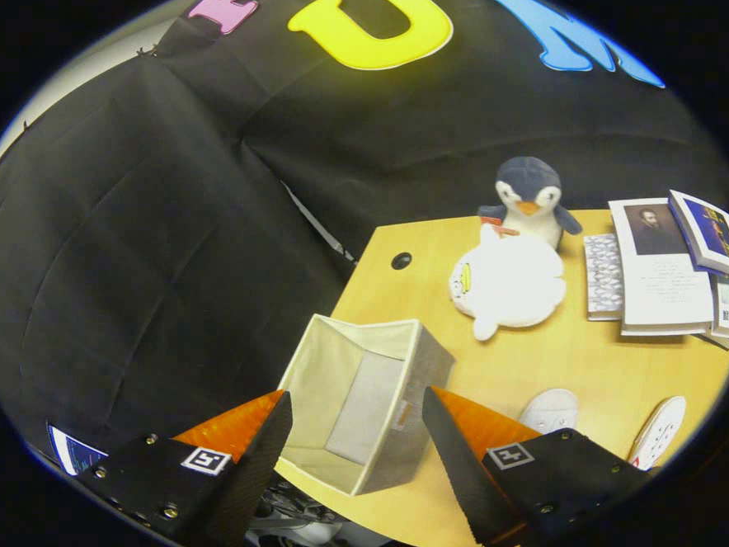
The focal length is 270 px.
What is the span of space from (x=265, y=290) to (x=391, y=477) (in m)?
0.845

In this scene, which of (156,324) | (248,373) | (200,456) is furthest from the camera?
(248,373)

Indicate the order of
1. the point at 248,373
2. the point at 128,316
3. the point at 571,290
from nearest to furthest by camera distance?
1. the point at 571,290
2. the point at 128,316
3. the point at 248,373

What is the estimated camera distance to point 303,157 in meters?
0.788

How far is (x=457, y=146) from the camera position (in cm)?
53.1

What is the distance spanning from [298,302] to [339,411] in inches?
26.46

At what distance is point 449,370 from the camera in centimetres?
38.2

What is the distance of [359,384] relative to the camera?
467 millimetres

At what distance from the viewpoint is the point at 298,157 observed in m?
0.794

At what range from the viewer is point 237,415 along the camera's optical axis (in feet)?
0.328

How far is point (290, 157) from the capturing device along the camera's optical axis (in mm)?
812

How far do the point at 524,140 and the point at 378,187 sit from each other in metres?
0.453

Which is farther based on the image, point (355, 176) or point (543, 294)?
point (355, 176)

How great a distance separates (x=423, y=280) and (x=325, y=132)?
0.537m

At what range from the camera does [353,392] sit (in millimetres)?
459

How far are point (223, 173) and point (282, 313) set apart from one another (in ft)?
2.099

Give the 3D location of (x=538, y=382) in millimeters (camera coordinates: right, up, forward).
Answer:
(256, -177, 305)

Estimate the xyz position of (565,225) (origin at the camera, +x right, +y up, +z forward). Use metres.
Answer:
(0.320, 0.092, 0.339)

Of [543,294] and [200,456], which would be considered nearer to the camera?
[200,456]

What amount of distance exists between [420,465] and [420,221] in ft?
2.368

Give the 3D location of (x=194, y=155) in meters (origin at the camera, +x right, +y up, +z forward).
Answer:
(-0.581, 0.479, 0.715)

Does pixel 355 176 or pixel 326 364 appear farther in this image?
pixel 355 176

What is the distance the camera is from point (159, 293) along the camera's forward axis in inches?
26.36
